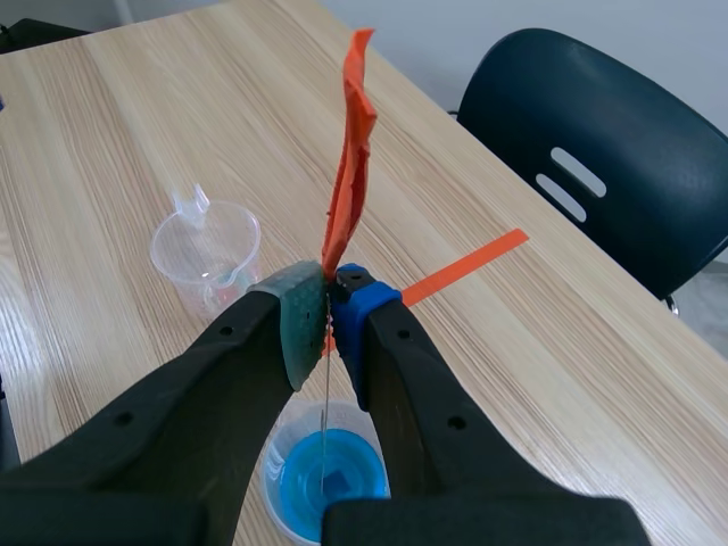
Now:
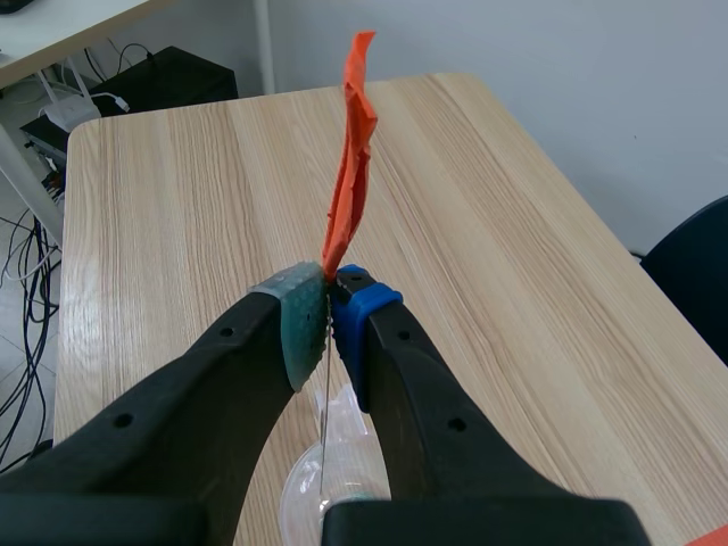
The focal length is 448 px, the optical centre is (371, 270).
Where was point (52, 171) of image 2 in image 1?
out of view
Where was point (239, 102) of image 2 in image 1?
[93, 37]
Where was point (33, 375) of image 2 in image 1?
out of view
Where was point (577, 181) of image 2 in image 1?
[423, 78]
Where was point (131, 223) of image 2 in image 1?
[15, 143]
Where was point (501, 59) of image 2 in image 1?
out of view
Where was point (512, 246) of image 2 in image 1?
[340, 108]
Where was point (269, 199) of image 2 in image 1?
[135, 108]
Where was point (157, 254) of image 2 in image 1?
[44, 161]
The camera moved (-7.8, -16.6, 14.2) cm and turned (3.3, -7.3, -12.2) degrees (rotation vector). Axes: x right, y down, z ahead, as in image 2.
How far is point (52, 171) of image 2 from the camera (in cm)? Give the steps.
In image 1: out of view, so can't triangulate
Depth ≈ 107.7 cm
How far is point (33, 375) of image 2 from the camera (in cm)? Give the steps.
In image 1: out of view, so can't triangulate
Depth ≈ 120.9 cm
